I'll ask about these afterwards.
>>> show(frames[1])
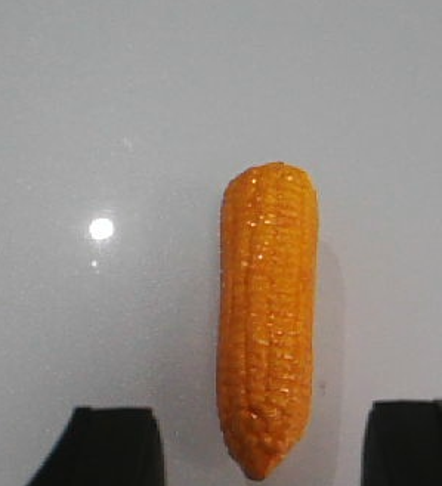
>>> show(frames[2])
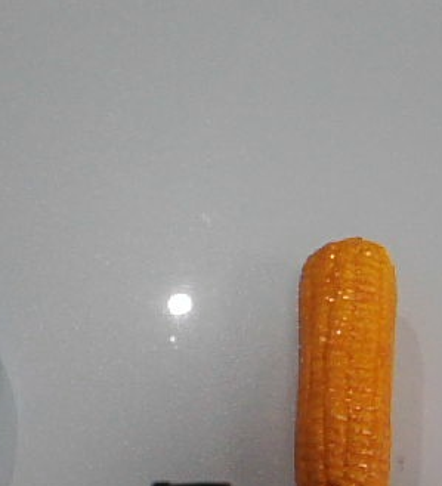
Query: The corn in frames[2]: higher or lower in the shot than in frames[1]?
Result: lower
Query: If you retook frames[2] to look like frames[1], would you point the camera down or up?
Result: down
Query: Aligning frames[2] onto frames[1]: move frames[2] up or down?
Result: up
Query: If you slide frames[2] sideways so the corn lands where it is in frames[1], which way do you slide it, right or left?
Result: left
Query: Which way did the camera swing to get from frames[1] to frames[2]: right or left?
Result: left
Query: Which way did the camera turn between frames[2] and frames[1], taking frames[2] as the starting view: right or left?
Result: right
